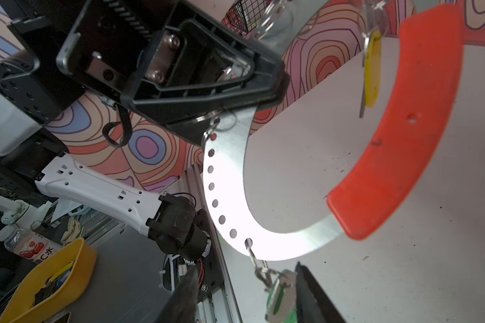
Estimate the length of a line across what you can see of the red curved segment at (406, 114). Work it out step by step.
True size ≈ 8.0 cm
Edge pixels: (354, 238), (452, 5)
Apparent size = sqrt((452 - 354)^2 + (238 - 5)^2) = 253 px
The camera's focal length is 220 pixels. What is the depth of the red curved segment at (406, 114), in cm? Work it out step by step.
Depth = focal length * true size / apparent size = 220 * 8.0 / 253 = 7.0 cm
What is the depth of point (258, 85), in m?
0.102
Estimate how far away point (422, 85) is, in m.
0.073
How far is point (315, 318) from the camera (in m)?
0.068
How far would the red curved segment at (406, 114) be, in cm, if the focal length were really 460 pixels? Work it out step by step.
Depth = focal length * true size / apparent size = 460 * 8.0 / 253 = 14.5 cm
